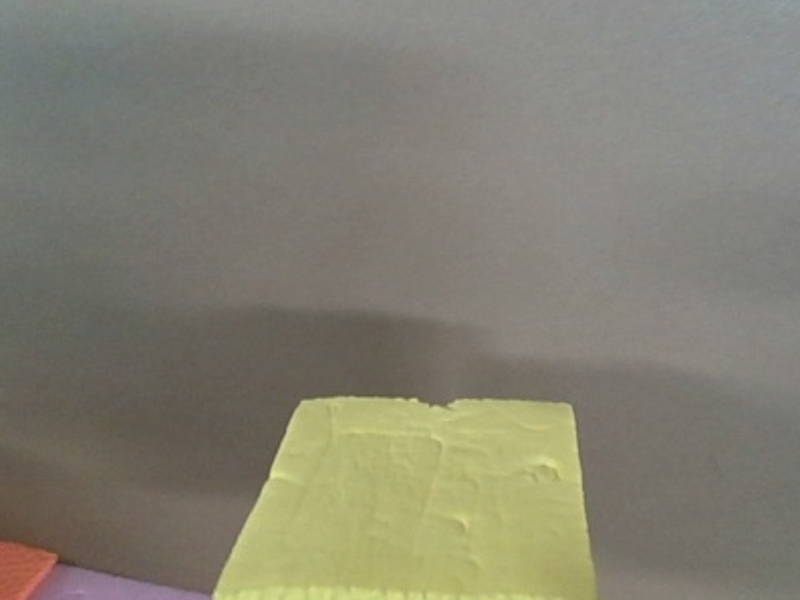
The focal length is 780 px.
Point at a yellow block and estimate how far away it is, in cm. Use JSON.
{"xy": [406, 592], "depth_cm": 11.4}
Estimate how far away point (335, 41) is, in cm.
21.0
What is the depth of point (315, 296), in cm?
23.6
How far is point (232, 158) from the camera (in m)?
0.22
